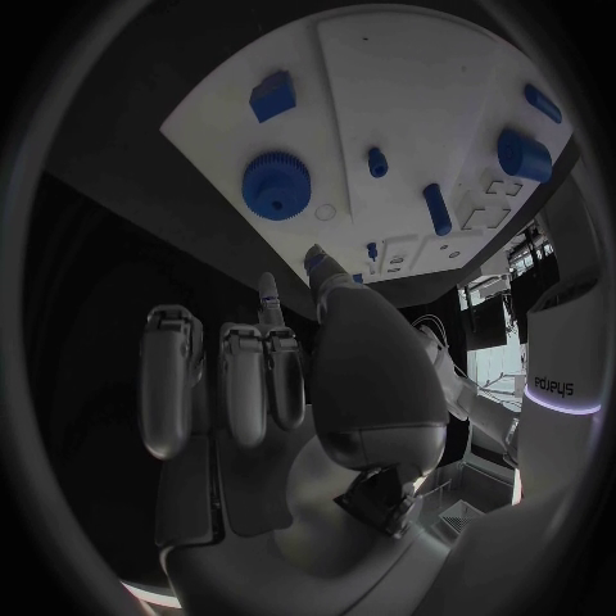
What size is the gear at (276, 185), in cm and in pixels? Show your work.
Actual size: about 4.9 cm
Edge pixels: (276, 152), (276, 220)
Apparent size = 220 - 152 = 68 px
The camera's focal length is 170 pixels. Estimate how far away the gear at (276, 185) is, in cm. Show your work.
Distance from the camera = focal length * actual size / apparent size = 170 * 4.9 / 68 = 12.3 cm
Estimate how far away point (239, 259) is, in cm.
26.2
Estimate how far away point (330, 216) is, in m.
0.181
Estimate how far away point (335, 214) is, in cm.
18.0
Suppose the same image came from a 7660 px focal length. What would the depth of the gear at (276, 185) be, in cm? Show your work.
Distance from the camera = focal length * actual size / apparent size = 7660 * 4.9 / 68 = 552.0 cm
